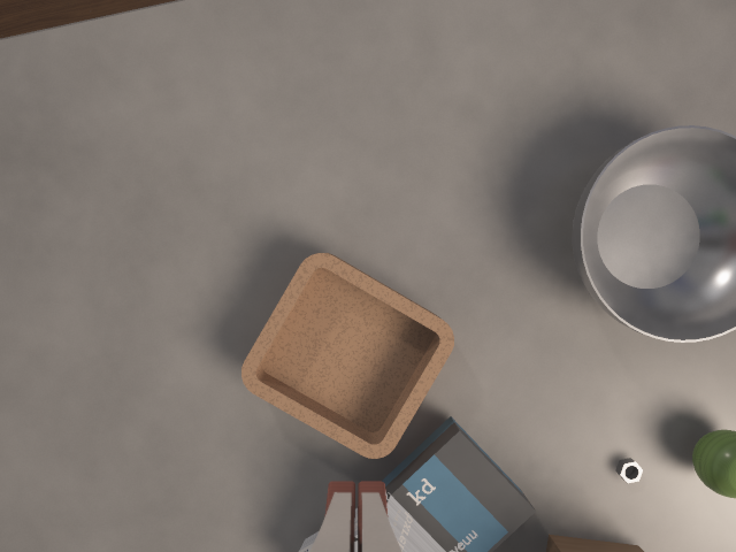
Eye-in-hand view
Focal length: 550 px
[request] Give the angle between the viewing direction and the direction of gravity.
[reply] 3 degrees
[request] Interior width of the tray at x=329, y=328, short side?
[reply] 75 millimetres
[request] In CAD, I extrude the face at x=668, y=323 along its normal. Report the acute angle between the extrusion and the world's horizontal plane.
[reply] 34 degrees
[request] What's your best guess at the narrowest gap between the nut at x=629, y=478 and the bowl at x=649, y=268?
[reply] 87 millimetres
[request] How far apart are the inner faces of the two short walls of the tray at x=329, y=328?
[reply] 84 millimetres
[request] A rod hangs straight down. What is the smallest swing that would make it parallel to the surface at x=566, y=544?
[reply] 0 degrees
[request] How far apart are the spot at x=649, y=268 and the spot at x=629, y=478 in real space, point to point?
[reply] 134 millimetres
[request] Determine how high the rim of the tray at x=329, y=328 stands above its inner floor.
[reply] 22 millimetres
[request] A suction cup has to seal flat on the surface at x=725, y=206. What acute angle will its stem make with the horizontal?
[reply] 50 degrees
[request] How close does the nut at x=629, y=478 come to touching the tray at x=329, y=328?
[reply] 138 millimetres
